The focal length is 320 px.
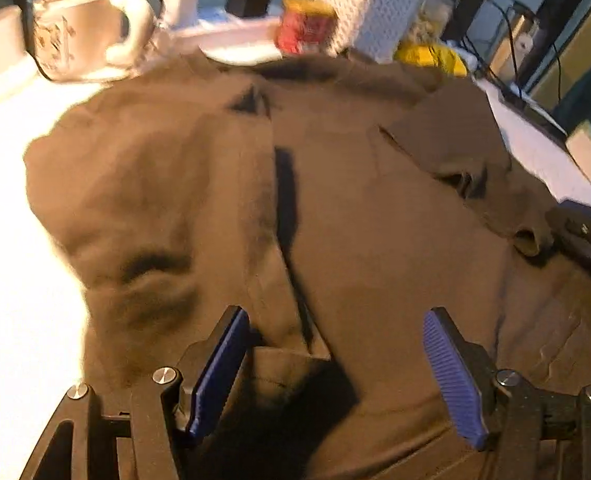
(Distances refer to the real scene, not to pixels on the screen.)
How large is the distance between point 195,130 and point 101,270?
9.5 centimetres

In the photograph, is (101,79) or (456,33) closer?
(101,79)

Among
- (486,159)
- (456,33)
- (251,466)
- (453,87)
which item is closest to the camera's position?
(251,466)

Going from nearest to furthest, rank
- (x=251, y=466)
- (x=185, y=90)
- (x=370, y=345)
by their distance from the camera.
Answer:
(x=251, y=466)
(x=370, y=345)
(x=185, y=90)

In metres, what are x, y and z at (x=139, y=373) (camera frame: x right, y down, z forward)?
(-0.061, 0.051, 0.106)

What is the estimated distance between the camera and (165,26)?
10.00 inches

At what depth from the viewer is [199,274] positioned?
147 millimetres

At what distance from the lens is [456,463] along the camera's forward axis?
10.5 cm

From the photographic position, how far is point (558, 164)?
338 mm

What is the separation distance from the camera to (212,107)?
186mm

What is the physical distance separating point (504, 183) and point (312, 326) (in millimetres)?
225

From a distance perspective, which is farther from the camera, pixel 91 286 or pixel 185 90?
pixel 185 90

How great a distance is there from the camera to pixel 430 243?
0.638 feet

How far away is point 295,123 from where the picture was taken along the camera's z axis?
0.23m

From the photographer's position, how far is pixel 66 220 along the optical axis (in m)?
0.12

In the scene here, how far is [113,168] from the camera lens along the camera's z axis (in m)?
0.14

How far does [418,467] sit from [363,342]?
68 mm

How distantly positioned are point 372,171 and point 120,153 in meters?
0.17

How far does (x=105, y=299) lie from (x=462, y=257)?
205 mm

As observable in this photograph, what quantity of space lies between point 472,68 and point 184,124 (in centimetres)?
49.2

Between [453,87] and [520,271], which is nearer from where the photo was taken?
[520,271]

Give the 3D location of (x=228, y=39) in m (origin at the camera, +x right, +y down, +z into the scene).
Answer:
(-0.078, -0.213, 0.293)

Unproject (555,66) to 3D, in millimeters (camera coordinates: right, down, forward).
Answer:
(750, -519, 608)
